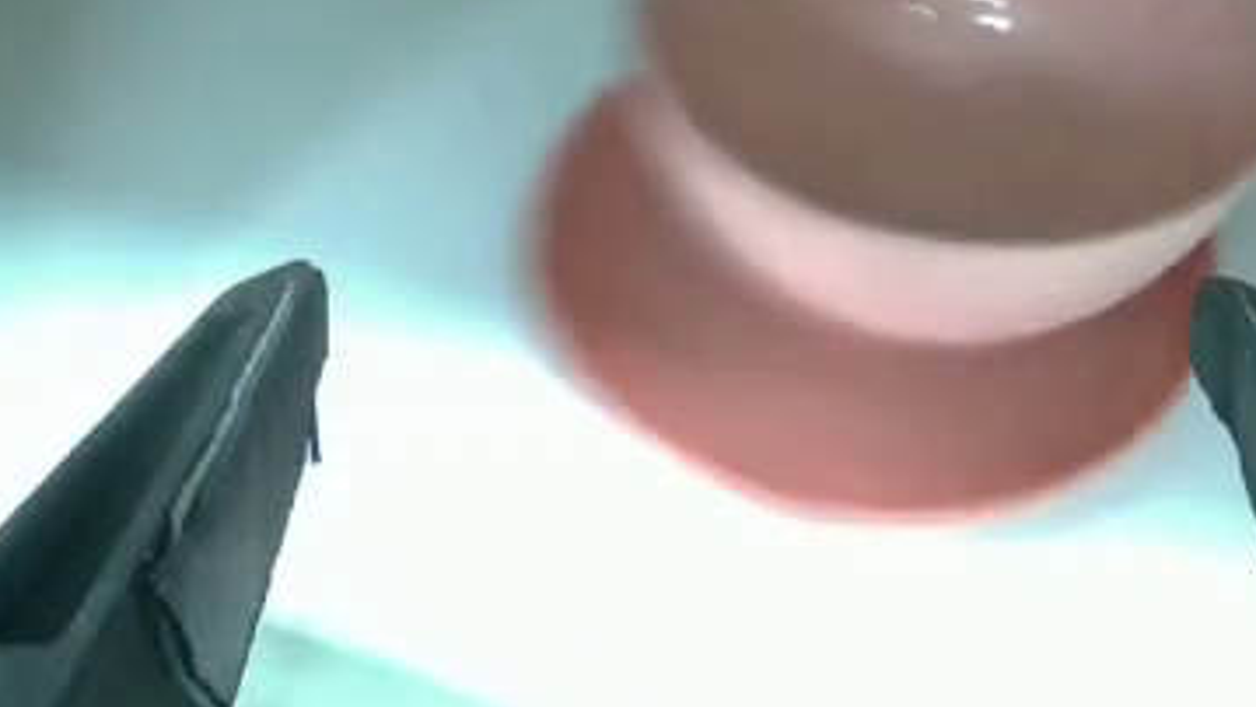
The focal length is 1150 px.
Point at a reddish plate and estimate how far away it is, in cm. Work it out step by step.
Position in the image: (837, 421)
Endpoints: (535, 247), (1155, 419)
Apparent size = sqrt((1155 - 535)^2 + (419 - 247)^2) = 643 px
True size ≈ 16.5 cm
Distance from the camera = focal length * true size / apparent size = 1150 * 16.5 / 643 = 29.5 cm
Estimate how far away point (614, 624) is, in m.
0.258
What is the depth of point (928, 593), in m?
0.261
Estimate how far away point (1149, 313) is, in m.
0.294
